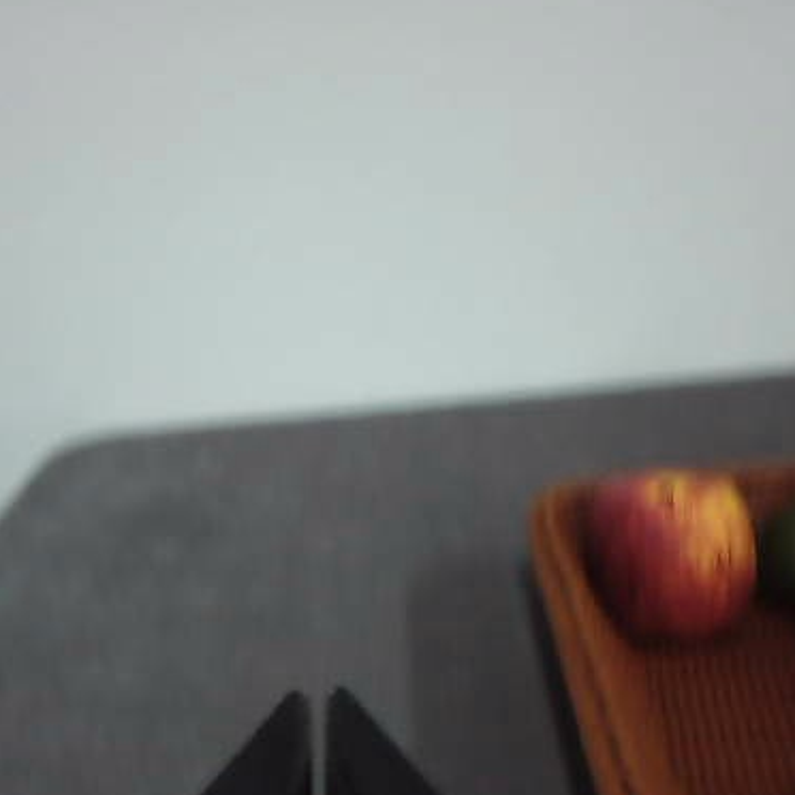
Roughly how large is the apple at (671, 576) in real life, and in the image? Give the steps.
Actual size ~ 7.4 cm
Edge pixels: (671, 471), (671, 637)
Apparent size = 637 - 471 = 166 px
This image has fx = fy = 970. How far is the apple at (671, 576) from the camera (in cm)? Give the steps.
Depth = focal length * actual size / apparent size = 970 * 7.4 / 166 = 43.2 cm
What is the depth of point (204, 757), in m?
0.419
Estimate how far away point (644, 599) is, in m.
0.412
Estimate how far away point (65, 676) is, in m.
0.486
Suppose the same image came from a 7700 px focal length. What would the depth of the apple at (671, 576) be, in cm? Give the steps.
Depth = focal length * actual size / apparent size = 7700 * 7.4 / 166 = 343.3 cm
